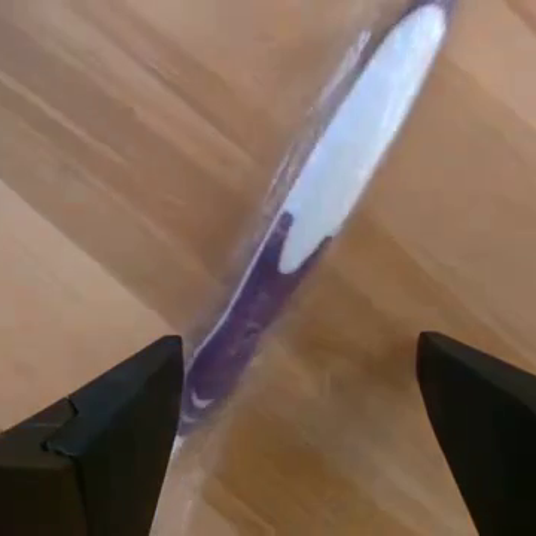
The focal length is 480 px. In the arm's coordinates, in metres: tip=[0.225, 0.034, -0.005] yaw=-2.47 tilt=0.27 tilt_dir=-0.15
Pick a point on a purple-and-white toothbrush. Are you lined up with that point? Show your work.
Purple-and-white toothbrush: at (298, 224)
Spot straight below the gripper: (312, 340)
Error right in the image ≈ -0.003 m
Error up in the image ≈ 0.028 m
Image right, in the arm's axes = (cos(yaw), sin(yaw)) = (cos(-2.47), sin(-2.47)) = (-0.783, -0.622)
Image up, in the arm's axes = (-sin(yaw), cos(yaw)) = (0.622, -0.783)
Move = error right * image right + error up * image up = -0.003 * (-0.783, -0.622) + 0.028 * (0.622, -0.783) = (0.020, -0.020) m
Target = tip + move = (0.225, 0.034) + (0.020, -0.020) = (0.245, 0.014) m
Length of the move = sqrt(0.020^2 + (-0.020)^2) = 0.028 m
Lined up (within 0.02 m)? 0.028 >= 0.02, so no
